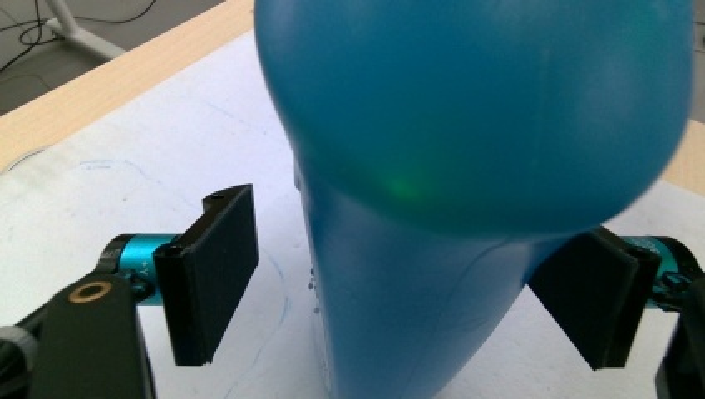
Depth of the surface at column 290, row 157 from the viewer? A rough figure will do. Use a full sentence.
The depth at the surface at column 290, row 157 is 245 millimeters.
What depth does the camera see the surface at column 132, row 117 at? A rough figure will do. Use a full sentence.
In camera coordinates, the surface at column 132, row 117 has a depth of 262 millimeters.
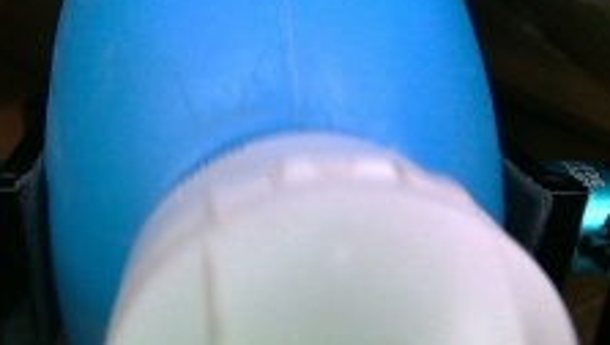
Depth of the surface at column 12, row 280 from the viewer? A rough figure will do. Use a full sentence.
The depth at the surface at column 12, row 280 is 79 millimeters.
What depth does the camera see the surface at column 452, row 277 at? A rough figure will do. Use a full sentence.
In camera coordinates, the surface at column 452, row 277 has a depth of 55 millimeters.
